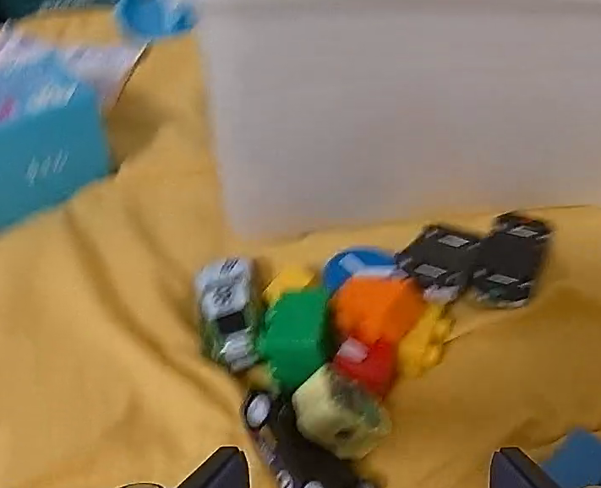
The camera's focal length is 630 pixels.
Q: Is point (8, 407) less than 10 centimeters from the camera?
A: no
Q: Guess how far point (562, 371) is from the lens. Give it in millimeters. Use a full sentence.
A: In this image, the depth of point (562, 371) is roughly 240 millimeters.
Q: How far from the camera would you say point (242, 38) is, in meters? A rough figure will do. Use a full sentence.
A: Point (242, 38) appears at a camera distance of 0.24 meters.
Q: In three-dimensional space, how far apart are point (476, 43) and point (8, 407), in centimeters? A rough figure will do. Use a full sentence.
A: The real-world distance between point (476, 43) and point (8, 407) is approximately 25 centimeters.
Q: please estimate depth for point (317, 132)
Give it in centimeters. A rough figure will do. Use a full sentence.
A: The camera sees point (317, 132) at a depth of 28 centimeters.
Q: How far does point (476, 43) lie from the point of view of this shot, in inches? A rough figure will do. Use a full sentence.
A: Point (476, 43) is at a depth of 10 inches.
